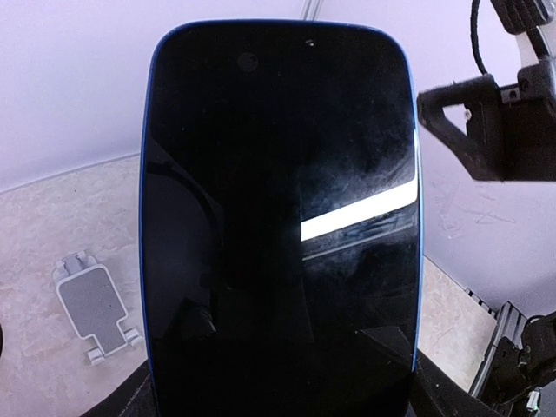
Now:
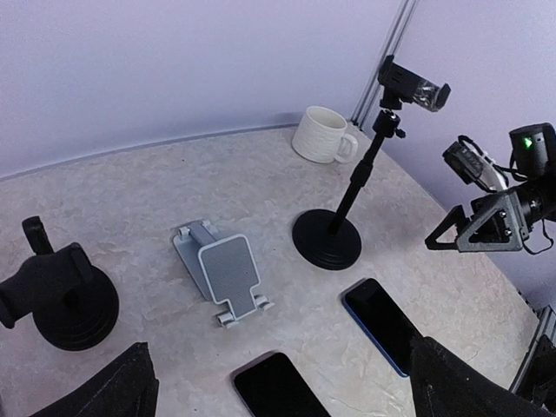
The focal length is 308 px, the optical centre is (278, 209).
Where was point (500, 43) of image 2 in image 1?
[415, 21]
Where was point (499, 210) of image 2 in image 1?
moved
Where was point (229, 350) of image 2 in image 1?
[100, 388]
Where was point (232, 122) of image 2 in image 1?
[131, 145]
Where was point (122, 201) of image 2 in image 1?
[14, 238]
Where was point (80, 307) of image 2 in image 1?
out of view
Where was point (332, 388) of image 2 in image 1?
out of view
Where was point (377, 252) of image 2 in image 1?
hidden
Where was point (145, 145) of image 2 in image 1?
[45, 178]
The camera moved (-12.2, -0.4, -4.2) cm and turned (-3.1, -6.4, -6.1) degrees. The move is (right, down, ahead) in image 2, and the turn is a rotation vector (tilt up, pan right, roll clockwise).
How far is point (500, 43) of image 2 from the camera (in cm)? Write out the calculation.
Same point in image 1: (415, 21)
Lens distortion: too large to triangulate
Depth by eye ≈ 48.1 cm
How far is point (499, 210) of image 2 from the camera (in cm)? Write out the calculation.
Same point in image 1: it moved, so can't triangulate
Depth by eye ≈ 27.4 cm
